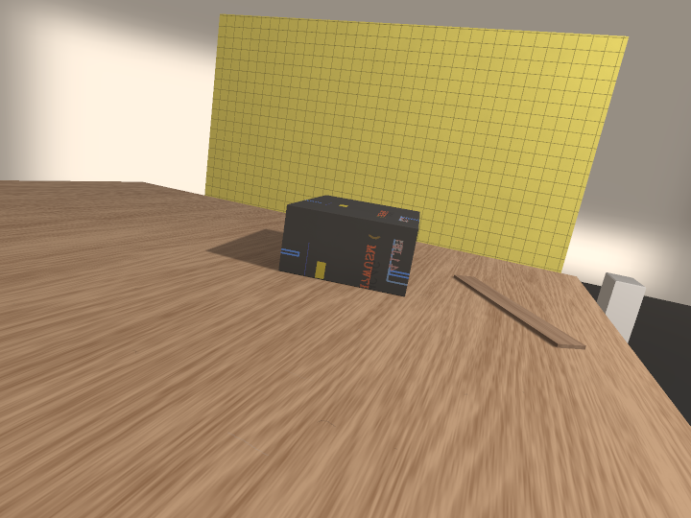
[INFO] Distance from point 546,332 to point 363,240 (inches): 7.3
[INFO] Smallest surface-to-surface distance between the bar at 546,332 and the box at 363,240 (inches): 2.2
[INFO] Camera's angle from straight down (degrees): 77
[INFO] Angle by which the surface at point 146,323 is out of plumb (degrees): 90
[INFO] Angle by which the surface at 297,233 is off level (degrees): 90
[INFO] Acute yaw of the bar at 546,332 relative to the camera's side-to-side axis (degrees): 79
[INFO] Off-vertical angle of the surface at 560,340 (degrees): 88
